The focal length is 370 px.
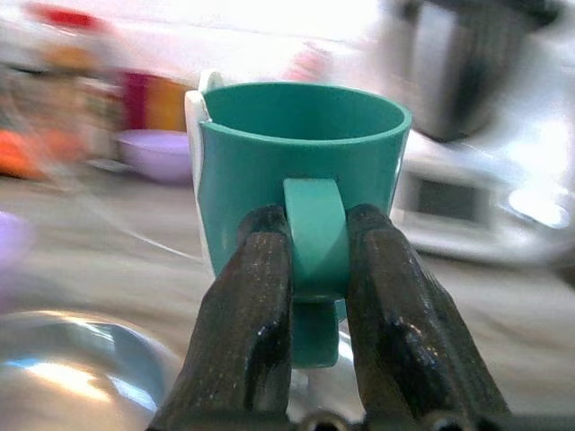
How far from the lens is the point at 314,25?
2.243 feet

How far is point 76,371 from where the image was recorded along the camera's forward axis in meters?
0.197

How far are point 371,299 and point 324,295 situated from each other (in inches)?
0.75

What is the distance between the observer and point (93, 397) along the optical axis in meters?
0.187

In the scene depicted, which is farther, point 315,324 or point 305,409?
point 305,409

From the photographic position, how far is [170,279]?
0.322 metres

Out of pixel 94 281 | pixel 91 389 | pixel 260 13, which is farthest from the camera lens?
pixel 260 13

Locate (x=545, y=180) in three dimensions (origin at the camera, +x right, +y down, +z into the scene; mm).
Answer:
(299, -34, 424)

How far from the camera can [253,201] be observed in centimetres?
10.6

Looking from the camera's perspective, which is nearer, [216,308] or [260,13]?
[216,308]

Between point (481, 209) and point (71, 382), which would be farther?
point (481, 209)

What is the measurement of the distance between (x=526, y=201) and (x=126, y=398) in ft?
1.423

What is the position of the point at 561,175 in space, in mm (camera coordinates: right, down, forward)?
(317, -41, 424)

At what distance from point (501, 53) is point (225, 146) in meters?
0.429

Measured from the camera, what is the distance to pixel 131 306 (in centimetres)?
28.0

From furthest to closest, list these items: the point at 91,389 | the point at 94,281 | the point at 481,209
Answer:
the point at 481,209
the point at 94,281
the point at 91,389

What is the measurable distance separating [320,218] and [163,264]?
293 millimetres

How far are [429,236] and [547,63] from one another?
28.9 cm

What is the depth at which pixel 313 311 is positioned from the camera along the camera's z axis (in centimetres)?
9.0

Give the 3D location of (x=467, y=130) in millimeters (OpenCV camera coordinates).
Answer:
(220, -98, 447)

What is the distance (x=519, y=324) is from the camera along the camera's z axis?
316 mm

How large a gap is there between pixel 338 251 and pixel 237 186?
0.039m

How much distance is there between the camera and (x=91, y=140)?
1.966 ft
